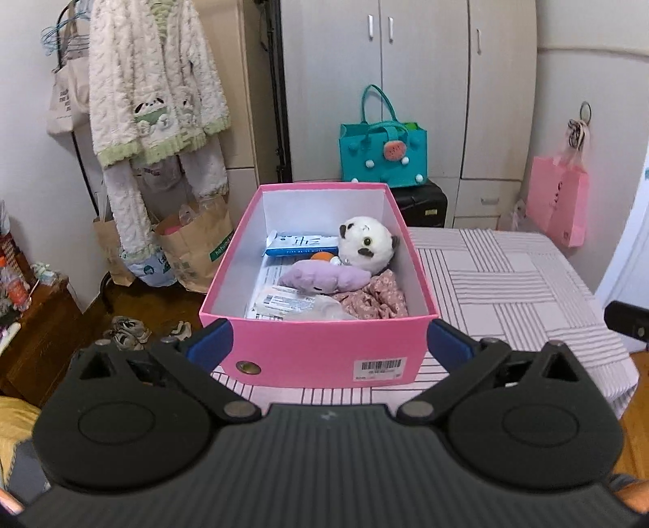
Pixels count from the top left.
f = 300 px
The estimated depth of the spot at <269, 87> from the camera is 1238 mm.
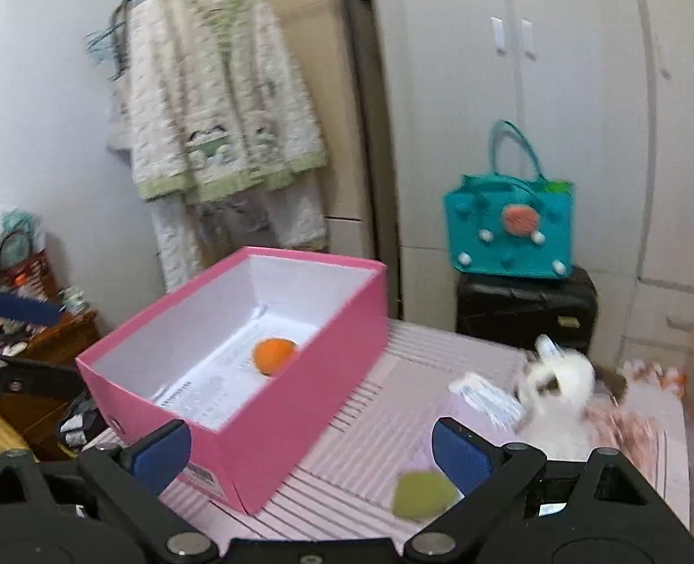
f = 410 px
The estimated depth of the spot at <141, 434> from the camera is 319 mm.
